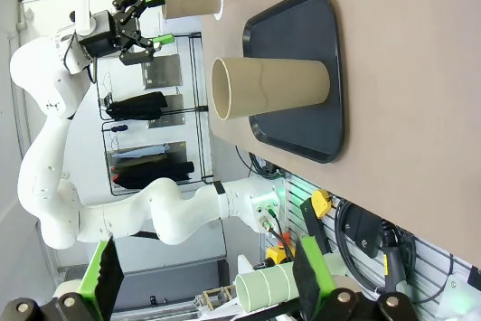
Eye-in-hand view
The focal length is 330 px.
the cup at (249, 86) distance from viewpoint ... 40.3 centimeters
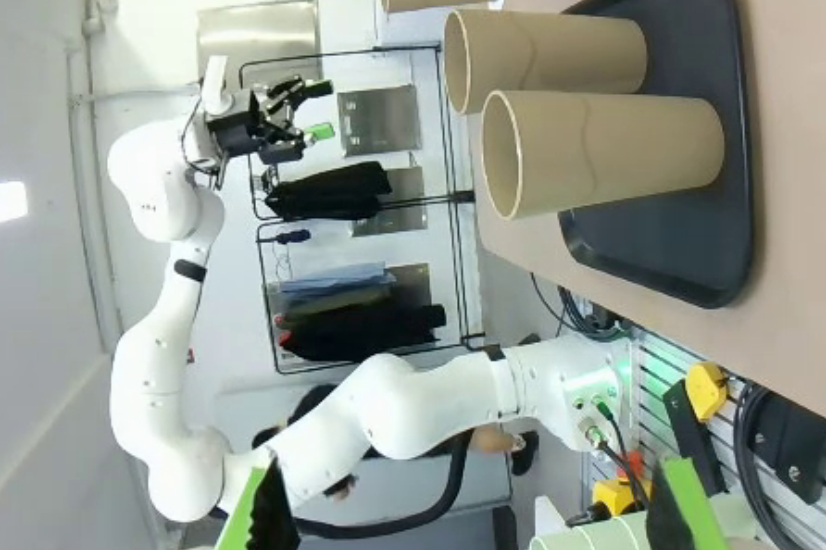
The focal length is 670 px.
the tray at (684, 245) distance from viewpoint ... 51.7 centimeters
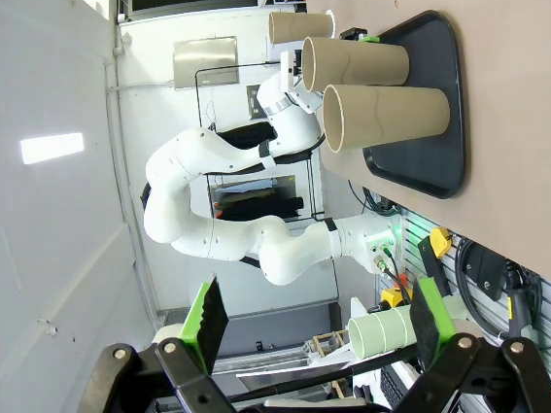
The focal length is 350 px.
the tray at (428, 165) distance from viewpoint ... 52.3 centimeters
